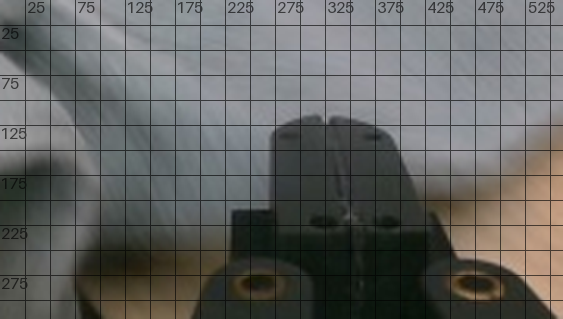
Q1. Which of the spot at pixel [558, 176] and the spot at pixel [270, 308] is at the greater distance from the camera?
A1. the spot at pixel [558, 176]

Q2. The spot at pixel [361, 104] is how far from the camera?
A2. roughly 0.173 metres

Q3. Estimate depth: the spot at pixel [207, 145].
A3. roughly 0.158 metres

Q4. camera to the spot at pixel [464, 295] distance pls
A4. roughly 0.070 metres

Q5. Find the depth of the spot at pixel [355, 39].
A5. roughly 0.183 metres

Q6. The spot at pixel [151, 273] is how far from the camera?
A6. roughly 0.162 metres

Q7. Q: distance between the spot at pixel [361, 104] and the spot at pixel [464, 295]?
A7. roughly 0.106 metres

